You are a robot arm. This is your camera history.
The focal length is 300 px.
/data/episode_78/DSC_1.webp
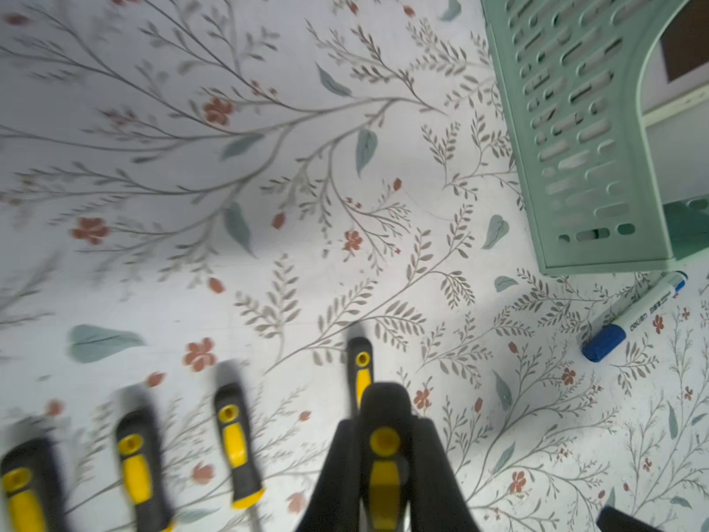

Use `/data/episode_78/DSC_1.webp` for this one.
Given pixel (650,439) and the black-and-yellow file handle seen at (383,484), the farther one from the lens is pixel (650,439).
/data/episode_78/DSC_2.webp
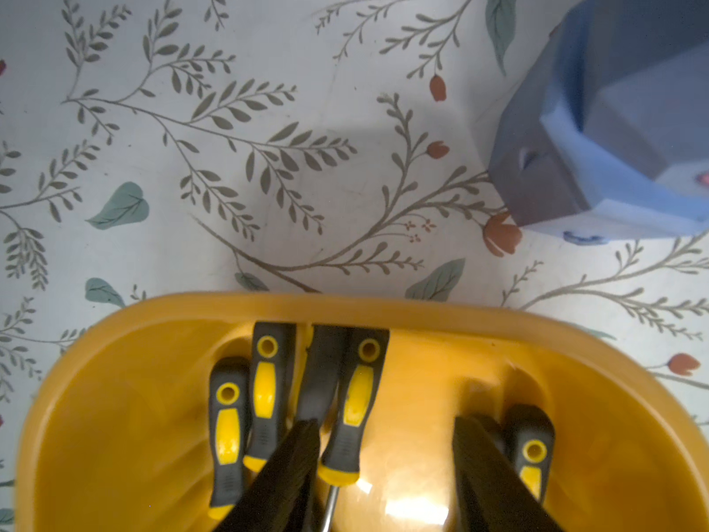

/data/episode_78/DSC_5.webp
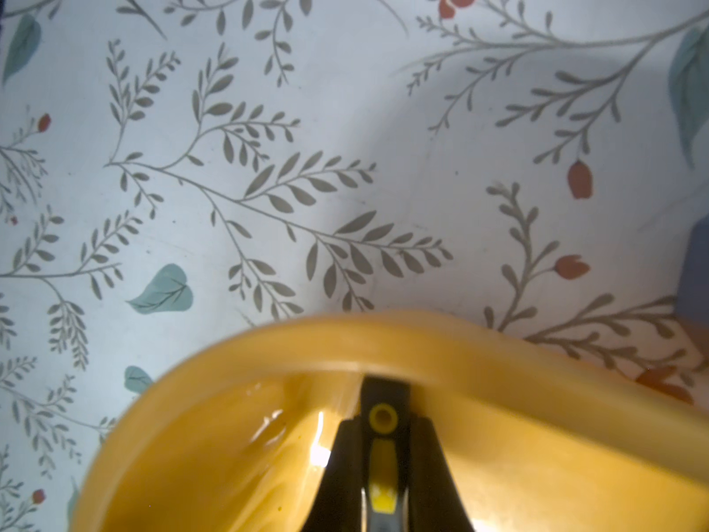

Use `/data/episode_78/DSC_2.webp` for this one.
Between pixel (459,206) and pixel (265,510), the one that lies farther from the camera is pixel (459,206).
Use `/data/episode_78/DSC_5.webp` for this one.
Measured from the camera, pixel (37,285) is 14.9 cm away.
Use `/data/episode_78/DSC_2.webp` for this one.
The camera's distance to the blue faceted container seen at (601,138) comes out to 5.7 cm.
